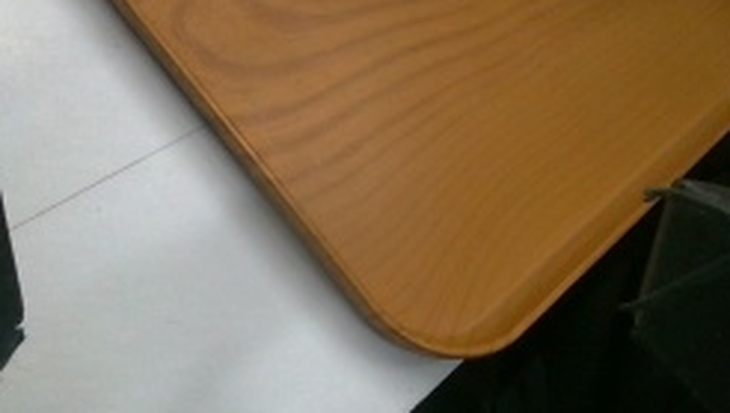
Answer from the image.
**Question:** Any idea how far the surface at (x=556, y=182) is from the surface at (x=54, y=176)?
**Answer:** around 0.171 metres

**Question:** Any idea how far the tray at (x=428, y=126) is from the surface at (x=253, y=102)?
**Answer:** around 0.063 metres

**Question:** Any idea how far the surface at (x=728, y=126) is from the surface at (x=375, y=102)?
**Answer:** around 0.153 metres

**Question:** Any idea how far the surface at (x=238, y=37) is from the surface at (x=244, y=147)?
**Answer:** around 0.048 metres

**Question:** Determine whether the tray at (x=428, y=126) or the surface at (x=244, y=147) is closer to the camera.
**Answer:** the surface at (x=244, y=147)

**Question:** For this image, determine the depth of the surface at (x=253, y=102).
**Answer:** around 0.209 metres

**Question:** Next: the surface at (x=728, y=126) or the surface at (x=375, y=102), which is closer to the camera?
**Answer:** the surface at (x=375, y=102)

